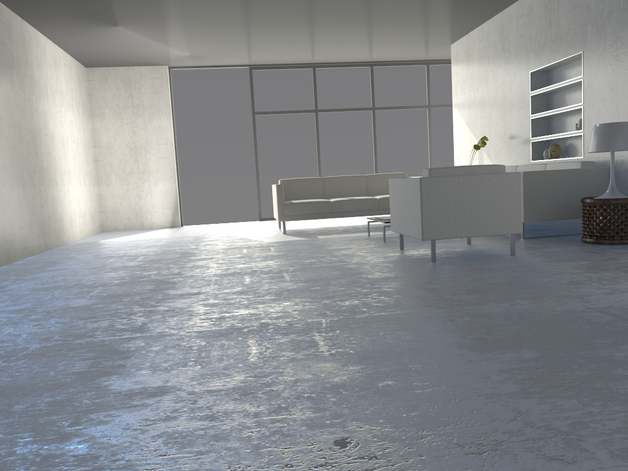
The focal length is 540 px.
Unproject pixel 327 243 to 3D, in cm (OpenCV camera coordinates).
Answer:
(13, 8, 526)

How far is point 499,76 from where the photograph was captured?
667 cm

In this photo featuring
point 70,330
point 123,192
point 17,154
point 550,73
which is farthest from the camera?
point 123,192

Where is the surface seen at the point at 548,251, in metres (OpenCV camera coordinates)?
(1.73, 0.12, 4.02)

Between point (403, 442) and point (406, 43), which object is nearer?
point (403, 442)

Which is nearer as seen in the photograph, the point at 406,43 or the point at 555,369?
the point at 555,369

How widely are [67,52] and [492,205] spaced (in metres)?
6.13

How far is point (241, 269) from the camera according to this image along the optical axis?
396cm

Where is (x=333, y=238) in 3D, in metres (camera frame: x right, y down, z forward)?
(0.20, 0.04, 5.66)

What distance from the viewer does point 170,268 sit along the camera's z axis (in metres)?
4.22

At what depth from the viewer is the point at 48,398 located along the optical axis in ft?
5.43

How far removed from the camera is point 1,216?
497 cm

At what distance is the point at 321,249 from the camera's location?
486 centimetres

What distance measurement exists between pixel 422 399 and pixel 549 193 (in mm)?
3759

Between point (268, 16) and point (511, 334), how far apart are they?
519 cm

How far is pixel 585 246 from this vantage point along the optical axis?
416 cm

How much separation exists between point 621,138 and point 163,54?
5998mm

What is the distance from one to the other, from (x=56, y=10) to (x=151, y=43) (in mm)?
1595

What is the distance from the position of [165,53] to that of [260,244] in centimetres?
370

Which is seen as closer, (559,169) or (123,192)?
(559,169)

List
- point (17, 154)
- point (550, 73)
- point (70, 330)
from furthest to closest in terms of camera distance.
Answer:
point (550, 73), point (17, 154), point (70, 330)

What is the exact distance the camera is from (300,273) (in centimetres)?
366

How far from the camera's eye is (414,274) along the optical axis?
11.1 feet
